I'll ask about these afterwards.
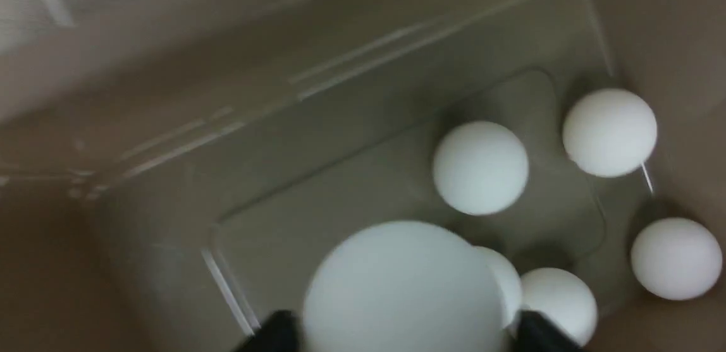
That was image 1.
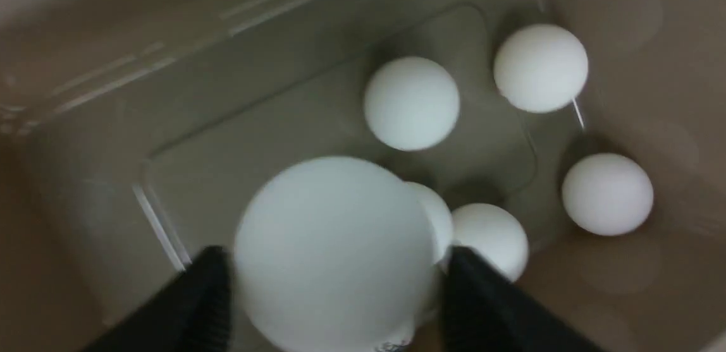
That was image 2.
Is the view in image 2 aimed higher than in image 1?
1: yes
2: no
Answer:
2: no
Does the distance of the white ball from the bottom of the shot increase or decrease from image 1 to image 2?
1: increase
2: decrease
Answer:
1: increase
